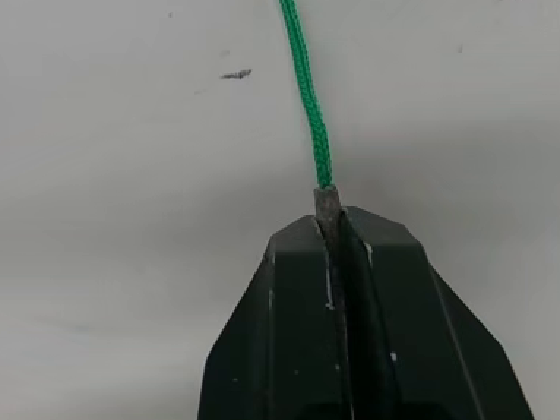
The camera depth at the spot at [154, 315] is 0.110 m.
The camera depth at the spot at [354, 72] is 0.110 m.
The camera depth at the spot at [70, 369] is 0.110 m.
The camera depth at the spot at [313, 120] is 0.110 m.
The camera depth at the spot at [351, 139] is 0.110 m.
